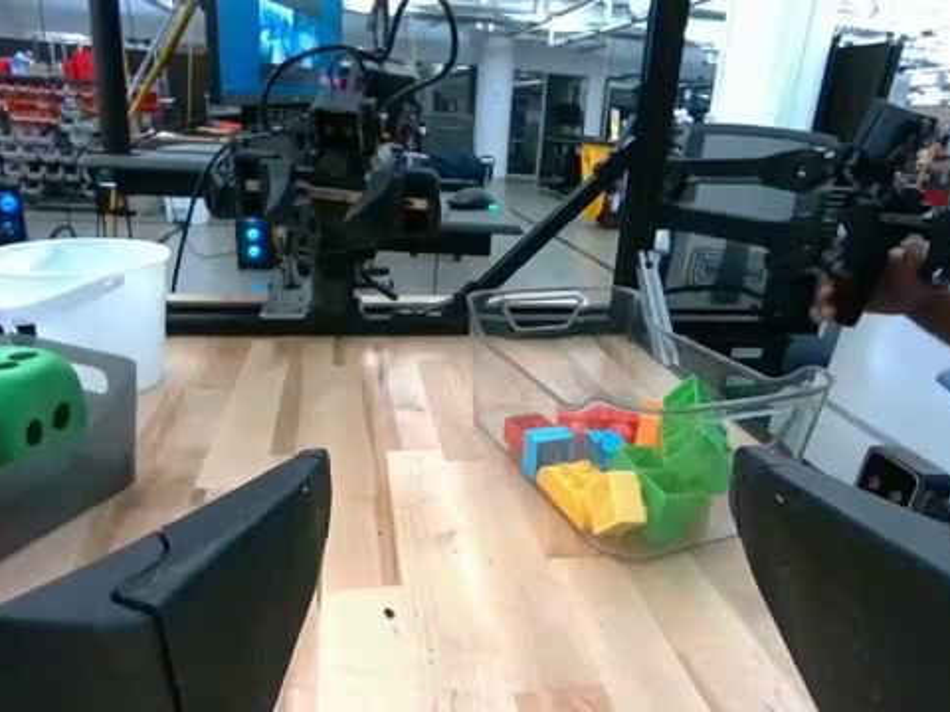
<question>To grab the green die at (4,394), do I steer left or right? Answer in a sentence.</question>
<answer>Relative to the gripper, the green die at (4,394) is on the left.</answer>
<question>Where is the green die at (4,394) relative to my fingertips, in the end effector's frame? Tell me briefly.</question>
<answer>You'd move 288 millimetres left, 89 millimetres down and 245 millimetres forward.</answer>
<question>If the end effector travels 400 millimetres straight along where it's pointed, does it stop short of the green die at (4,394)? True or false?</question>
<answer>false</answer>
